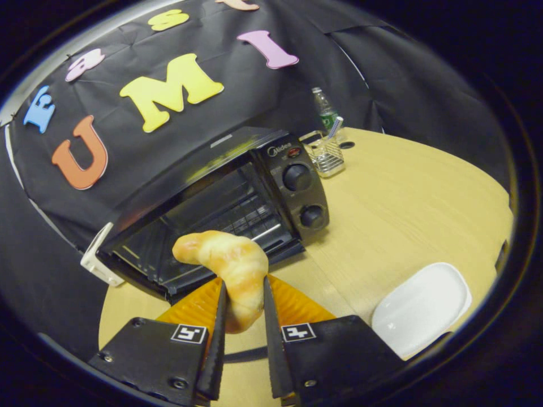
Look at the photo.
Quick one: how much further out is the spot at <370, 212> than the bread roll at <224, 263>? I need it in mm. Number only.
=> 178
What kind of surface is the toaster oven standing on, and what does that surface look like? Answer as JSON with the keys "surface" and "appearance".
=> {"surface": "table", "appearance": "light wood color"}
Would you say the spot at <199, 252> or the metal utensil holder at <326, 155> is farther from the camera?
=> metal utensil holder at <326, 155>
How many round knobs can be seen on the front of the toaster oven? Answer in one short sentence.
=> Two round knobs can be seen.
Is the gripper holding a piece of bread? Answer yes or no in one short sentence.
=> Yes, the gripper is holding a piece of bread.
